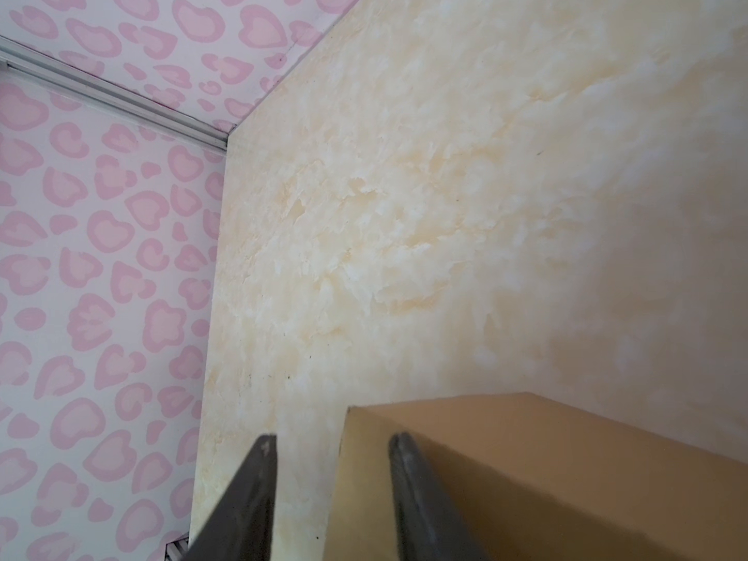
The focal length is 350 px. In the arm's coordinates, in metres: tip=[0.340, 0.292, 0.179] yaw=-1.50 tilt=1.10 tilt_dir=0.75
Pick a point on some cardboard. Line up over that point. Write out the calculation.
Cardboard: pixel (539, 493)
Spot straight below the gripper: (366, 448)
Offset right in the image: about 0.046 m
Offset up in the image: about -0.002 m
Image right, in the arm's axes = (cos(yaw), sin(yaw)) = (cos(-1.50), sin(-1.50)) = (0.071, -0.997)
Image up, in the arm's axes = (-sin(yaw), cos(yaw)) = (0.997, 0.071)
Move = offset right * image right + offset up * image up = 0.046 * (0.071, -0.997) + (-0.002) * (0.997, 0.071) = (0.001, -0.046) m
Target = tip + move = (0.340, 0.292) + (0.001, -0.046) = (0.341, 0.246) m
Distance to move = sqrt(0.001^2 + (-0.046)^2) = 0.046 m
Lined up before the move (within 0.02 m)? 0.046 >= 0.02, so no
